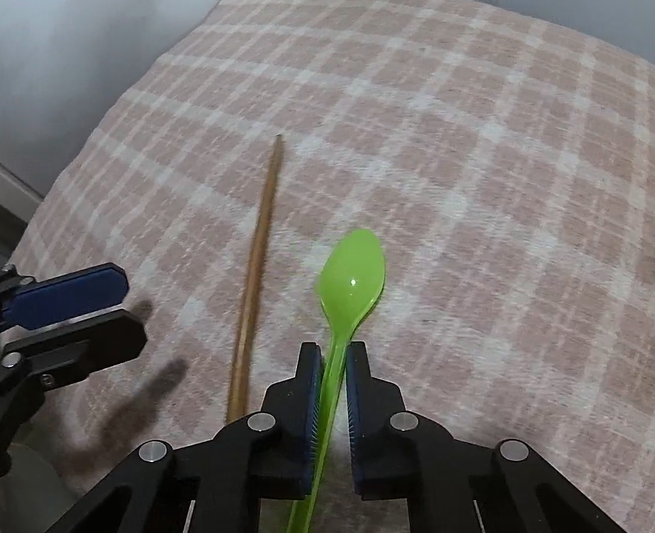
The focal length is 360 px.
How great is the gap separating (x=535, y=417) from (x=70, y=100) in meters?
0.466

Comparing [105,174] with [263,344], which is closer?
[263,344]

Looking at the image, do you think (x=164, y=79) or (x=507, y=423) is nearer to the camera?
(x=507, y=423)

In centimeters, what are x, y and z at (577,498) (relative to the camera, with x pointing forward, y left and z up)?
(4.5, -4.8, -4.5)

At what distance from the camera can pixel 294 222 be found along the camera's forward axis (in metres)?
0.153

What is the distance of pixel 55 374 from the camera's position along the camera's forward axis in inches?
3.21

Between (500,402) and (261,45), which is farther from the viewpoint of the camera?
(261,45)

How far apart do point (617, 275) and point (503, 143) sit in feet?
0.254

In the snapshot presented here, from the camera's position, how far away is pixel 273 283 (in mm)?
144

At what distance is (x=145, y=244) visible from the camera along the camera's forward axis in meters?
0.173

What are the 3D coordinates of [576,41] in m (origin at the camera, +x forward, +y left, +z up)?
(0.155, -0.163, 0.148)

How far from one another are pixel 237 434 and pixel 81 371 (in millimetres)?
59

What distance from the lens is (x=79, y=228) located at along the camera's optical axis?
0.199m

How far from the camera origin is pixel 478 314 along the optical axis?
0.117 metres

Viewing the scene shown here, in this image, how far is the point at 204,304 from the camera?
0.149 meters

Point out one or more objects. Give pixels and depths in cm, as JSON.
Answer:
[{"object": "pink plaid cloth", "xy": [459, 138], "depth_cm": 14.8}, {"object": "green plastic spoon", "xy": [352, 277], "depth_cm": 13.2}]

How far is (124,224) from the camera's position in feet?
0.605

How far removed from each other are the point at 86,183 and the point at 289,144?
17.0cm
